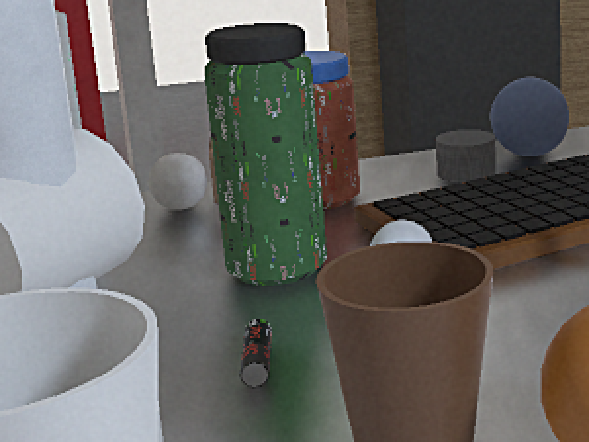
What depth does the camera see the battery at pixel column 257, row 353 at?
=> 53.0 centimeters.
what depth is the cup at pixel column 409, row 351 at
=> 41.1 centimeters.
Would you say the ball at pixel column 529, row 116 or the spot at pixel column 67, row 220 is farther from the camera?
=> The ball at pixel column 529, row 116.
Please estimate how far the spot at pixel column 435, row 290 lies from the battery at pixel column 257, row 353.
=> 10.7 centimeters.
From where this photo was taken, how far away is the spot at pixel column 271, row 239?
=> 62.9 centimeters.
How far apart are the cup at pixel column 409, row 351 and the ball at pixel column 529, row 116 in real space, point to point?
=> 44.6 centimeters.
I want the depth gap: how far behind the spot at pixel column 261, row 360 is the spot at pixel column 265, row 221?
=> 10.2 centimeters.
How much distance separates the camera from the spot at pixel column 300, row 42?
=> 60.8 centimeters.
